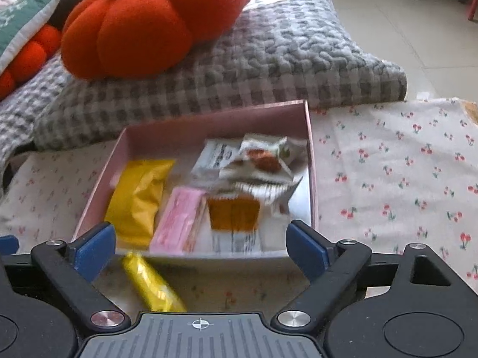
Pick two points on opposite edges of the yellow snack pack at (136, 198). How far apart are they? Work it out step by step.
Actual size: about 5.5 cm
Endpoints: (114, 192), (159, 205)
Size in pixels = sqrt((159 - 114)^2 + (205 - 192)^2) = 47 px
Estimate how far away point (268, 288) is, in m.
0.263
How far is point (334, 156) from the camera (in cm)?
34.6
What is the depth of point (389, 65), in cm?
37.6
